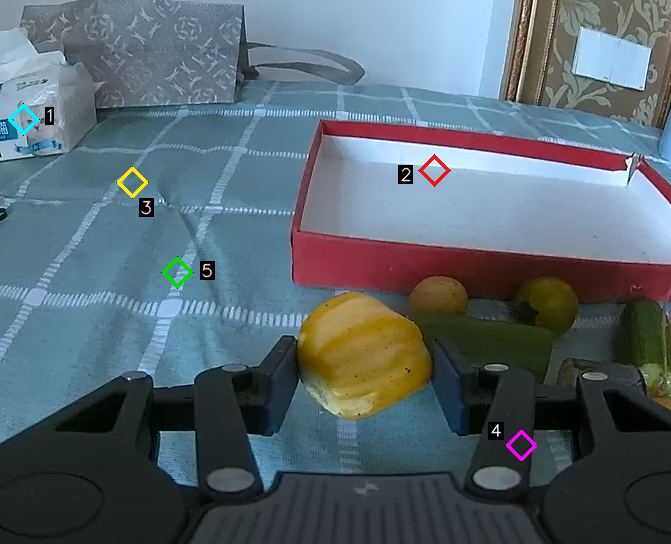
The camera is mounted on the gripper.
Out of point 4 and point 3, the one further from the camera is point 3.
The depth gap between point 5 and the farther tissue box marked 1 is 91 mm.
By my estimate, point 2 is 375 mm from the camera.
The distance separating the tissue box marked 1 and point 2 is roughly 386 mm.
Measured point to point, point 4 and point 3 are 339 mm apart.
